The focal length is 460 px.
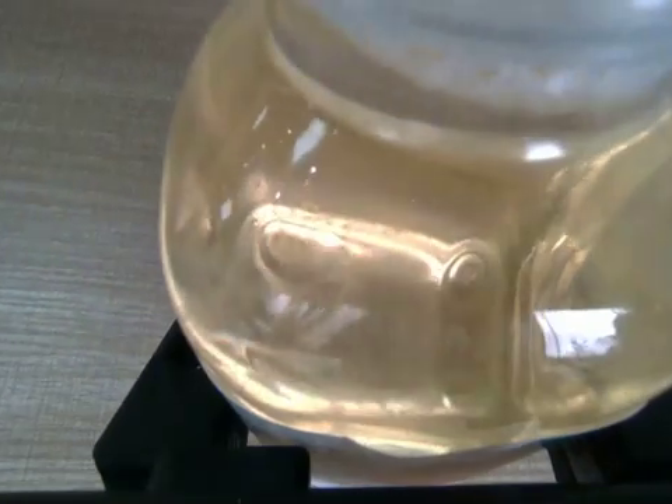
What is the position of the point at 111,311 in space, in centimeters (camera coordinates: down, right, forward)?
(2.2, -8.4, 17.1)

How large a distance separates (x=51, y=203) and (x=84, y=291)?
0.041 meters

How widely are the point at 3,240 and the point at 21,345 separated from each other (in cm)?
4.3

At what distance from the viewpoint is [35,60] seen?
0.208 metres

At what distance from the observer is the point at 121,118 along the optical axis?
20.3 cm

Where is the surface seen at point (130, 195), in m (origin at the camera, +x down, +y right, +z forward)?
(-0.024, -0.085, 0.189)

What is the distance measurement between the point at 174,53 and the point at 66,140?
66mm

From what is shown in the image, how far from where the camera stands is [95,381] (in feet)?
0.529

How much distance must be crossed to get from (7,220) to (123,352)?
72mm

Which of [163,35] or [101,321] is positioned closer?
[101,321]

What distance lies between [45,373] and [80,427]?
0.023 metres

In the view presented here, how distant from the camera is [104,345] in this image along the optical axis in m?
0.166

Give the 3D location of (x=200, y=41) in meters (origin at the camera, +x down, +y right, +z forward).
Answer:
(-0.107, -0.068, 0.231)

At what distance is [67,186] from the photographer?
18.7 centimetres

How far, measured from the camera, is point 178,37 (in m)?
0.224

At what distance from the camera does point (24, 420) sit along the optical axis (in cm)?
15.4

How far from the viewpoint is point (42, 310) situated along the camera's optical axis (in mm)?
168

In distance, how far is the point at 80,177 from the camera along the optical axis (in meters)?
0.190

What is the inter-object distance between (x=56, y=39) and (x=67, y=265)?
0.378ft

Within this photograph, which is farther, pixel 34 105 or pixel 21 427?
pixel 34 105

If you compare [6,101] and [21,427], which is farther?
[6,101]
